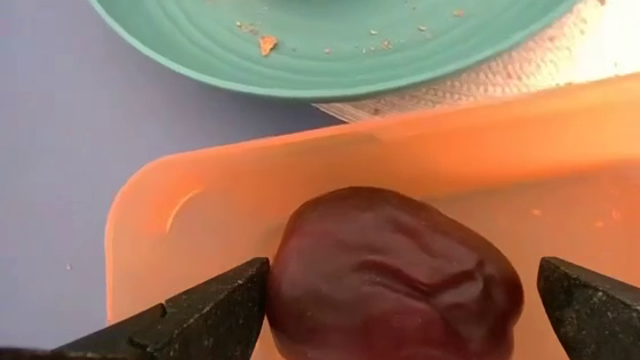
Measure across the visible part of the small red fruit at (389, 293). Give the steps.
True span ~ 6.5 cm
Endpoints: (272, 264), (514, 325)
Apparent span = sqrt((514 - 272)**2 + (325 - 264)**2) = 250 px
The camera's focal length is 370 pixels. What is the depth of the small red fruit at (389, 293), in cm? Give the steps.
Depth = focal length * true span / apparent span = 370 * 6.5 / 250 = 9.6 cm
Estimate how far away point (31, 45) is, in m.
0.202
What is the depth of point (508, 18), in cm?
14.4
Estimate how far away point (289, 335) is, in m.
0.093
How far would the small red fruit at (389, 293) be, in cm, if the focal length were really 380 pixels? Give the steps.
Depth = focal length * true span / apparent span = 380 * 6.5 / 250 = 9.9 cm
